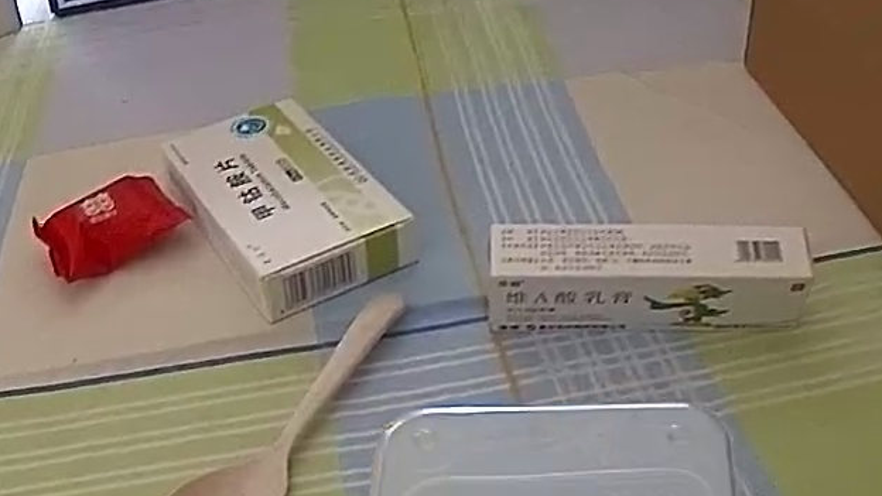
<question>Swinging the camera right or left: which one points it more away from the squat white-and-green box at (290, 209)?
A. left
B. right</question>
<answer>B</answer>
<question>If the squat white-and-green box at (290, 209) were dragged vertically to the bottom of the photo, would the bottom-left quarter contain it?
A. no
B. yes</question>
<answer>B</answer>
